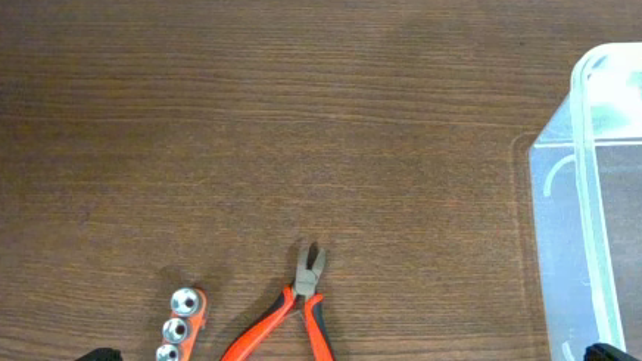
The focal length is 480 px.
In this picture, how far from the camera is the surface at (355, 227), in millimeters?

301 millimeters

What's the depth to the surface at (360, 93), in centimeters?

33.1 centimeters

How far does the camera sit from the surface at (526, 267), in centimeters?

28.4 centimeters

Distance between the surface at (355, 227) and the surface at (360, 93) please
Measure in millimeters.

94 millimeters

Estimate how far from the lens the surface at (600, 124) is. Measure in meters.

0.283 meters

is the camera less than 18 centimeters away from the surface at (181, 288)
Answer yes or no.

No

